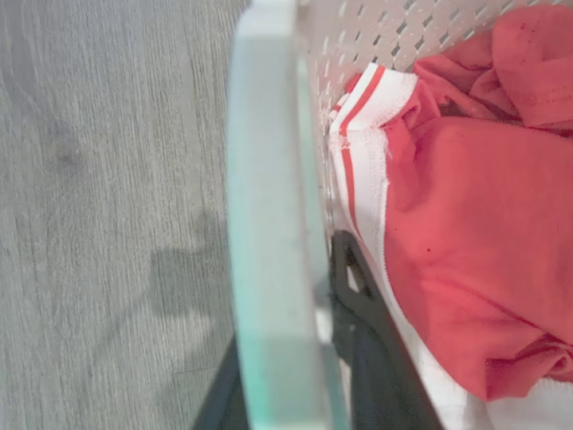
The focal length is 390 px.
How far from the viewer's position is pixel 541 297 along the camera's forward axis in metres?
0.140

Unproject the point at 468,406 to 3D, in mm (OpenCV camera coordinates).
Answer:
(74, 78, 155)

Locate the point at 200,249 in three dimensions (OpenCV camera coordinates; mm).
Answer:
(-60, 24, 286)

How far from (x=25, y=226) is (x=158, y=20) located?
0.178m

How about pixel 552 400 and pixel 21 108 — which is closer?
pixel 552 400

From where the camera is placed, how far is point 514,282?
0.141 metres

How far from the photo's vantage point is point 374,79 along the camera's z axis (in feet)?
0.472

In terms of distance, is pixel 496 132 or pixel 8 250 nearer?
pixel 496 132

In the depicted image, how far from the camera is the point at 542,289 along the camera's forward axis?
0.459 feet

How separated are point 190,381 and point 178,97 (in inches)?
7.93

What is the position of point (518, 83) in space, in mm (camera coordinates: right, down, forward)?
(89, -51, 139)

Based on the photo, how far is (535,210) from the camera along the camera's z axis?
13.8cm

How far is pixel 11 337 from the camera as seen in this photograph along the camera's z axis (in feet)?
0.964

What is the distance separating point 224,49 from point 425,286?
0.231 metres

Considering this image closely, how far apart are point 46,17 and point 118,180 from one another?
5.44 inches

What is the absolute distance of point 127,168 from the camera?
0.292 meters

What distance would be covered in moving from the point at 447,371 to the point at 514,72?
0.120 m

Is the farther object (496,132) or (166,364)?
(166,364)

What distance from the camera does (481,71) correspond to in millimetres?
153

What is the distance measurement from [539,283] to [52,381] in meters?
0.311

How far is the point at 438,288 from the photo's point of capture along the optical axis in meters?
0.146
